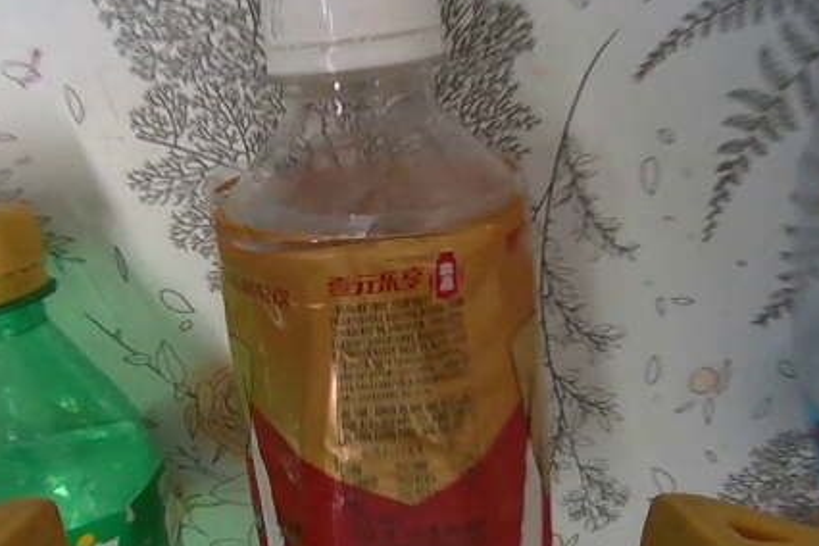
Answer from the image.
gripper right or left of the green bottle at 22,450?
right

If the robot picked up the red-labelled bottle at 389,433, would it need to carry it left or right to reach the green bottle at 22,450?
left

